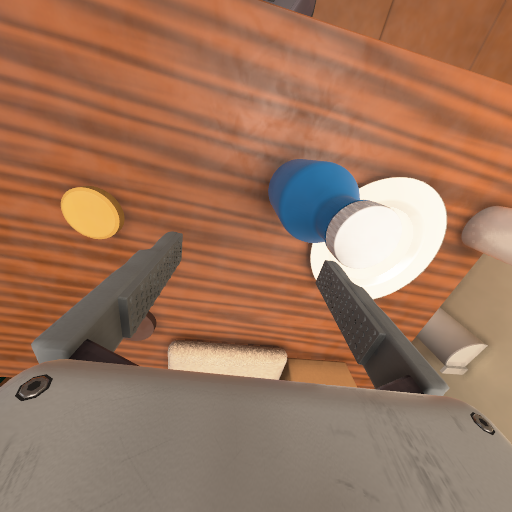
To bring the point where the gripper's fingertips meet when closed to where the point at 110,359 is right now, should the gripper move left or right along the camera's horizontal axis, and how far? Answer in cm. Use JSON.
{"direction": "left", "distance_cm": 4.0}

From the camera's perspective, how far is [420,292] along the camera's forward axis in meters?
0.46

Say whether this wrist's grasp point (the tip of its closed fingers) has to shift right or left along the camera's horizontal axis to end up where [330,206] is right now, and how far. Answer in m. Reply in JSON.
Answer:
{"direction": "right", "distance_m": 0.065}

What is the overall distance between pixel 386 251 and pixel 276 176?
19.2 centimetres

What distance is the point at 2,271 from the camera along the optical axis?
374 mm

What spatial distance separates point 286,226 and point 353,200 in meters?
0.09

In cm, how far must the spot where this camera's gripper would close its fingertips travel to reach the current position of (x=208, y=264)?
26.5

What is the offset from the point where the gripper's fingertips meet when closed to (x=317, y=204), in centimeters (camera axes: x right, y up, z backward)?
(5.9, 5.2, -3.8)

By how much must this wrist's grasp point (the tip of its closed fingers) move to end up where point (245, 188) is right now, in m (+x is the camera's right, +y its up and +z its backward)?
(-0.016, 0.117, -0.184)

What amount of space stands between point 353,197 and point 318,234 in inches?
1.78

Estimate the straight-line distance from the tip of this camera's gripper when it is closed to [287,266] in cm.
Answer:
27.0

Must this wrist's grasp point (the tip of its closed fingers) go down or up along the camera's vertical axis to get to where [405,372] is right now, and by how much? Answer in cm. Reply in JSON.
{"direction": "down", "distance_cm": 4.2}

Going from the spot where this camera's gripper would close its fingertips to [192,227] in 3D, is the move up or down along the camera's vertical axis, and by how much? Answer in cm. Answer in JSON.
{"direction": "up", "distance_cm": 5.5}

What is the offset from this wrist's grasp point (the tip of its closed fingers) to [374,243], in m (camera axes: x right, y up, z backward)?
(0.088, 0.012, 0.003)

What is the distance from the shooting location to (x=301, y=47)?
0.25m

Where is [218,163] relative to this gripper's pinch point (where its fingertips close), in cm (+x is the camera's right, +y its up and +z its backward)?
(-5.8, 15.0, -16.4)

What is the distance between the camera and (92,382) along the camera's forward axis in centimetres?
3.7

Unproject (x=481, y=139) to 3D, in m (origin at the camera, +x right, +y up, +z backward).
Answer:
(0.366, 0.189, -0.317)

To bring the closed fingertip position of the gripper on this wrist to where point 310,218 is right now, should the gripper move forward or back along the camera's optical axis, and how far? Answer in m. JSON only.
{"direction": "forward", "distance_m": 0.045}

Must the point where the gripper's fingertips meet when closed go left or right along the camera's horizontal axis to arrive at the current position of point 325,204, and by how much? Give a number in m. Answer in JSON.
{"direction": "right", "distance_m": 0.064}
